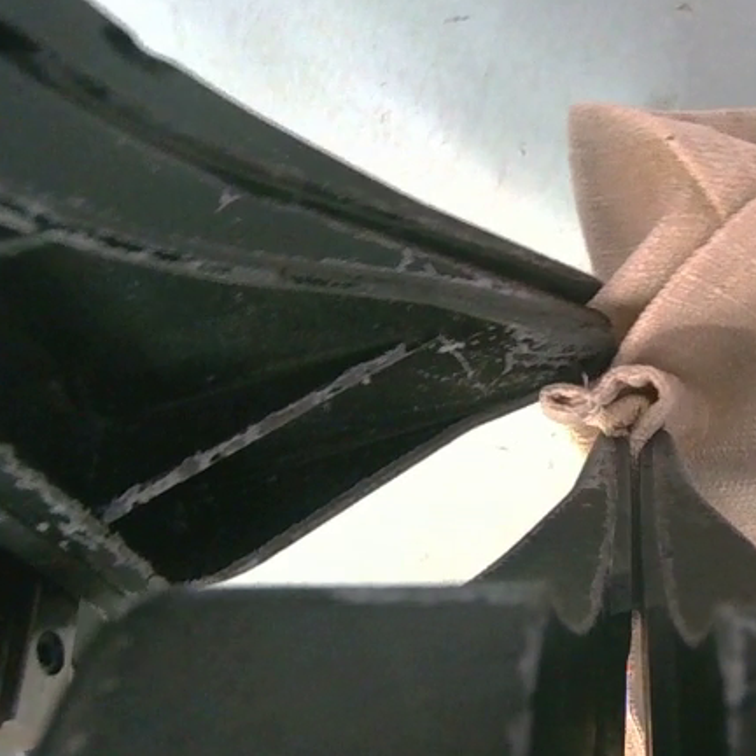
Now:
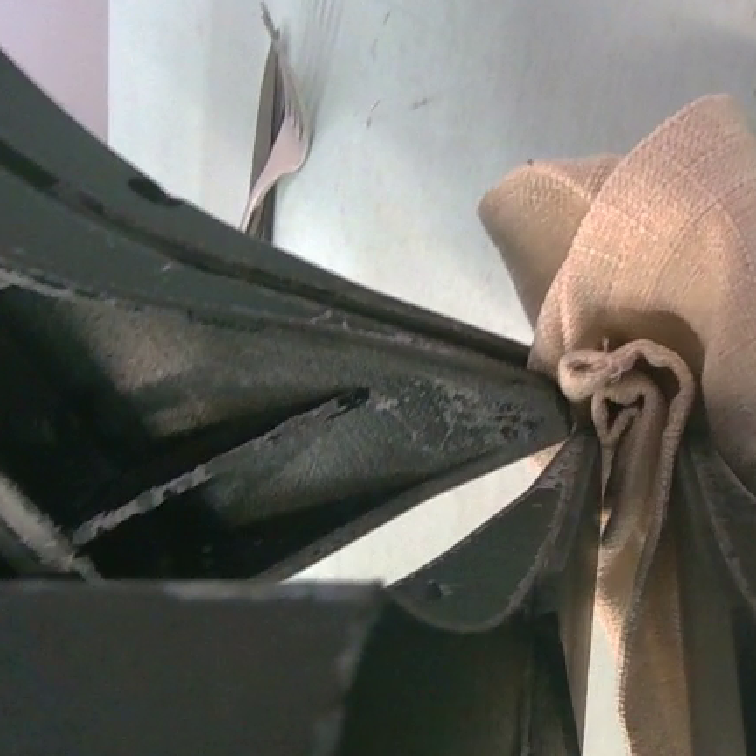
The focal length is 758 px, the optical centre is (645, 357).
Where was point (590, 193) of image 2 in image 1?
moved
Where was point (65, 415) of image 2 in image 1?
moved
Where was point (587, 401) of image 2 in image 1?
moved
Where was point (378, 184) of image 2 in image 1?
out of view
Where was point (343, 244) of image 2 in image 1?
[173, 51]
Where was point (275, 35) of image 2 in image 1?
out of view
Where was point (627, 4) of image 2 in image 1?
out of view
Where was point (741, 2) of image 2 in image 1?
out of view
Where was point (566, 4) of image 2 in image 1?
out of view
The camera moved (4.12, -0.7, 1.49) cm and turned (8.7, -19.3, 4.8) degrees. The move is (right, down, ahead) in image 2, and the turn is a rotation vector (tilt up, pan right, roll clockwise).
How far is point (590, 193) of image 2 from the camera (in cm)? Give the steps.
Match in image 1: it moved, so can't triangulate
Depth by eye ≈ 12.6 cm
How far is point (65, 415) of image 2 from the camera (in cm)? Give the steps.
Match in image 1: it moved, so can't triangulate
Depth by eye ≈ 12.1 cm
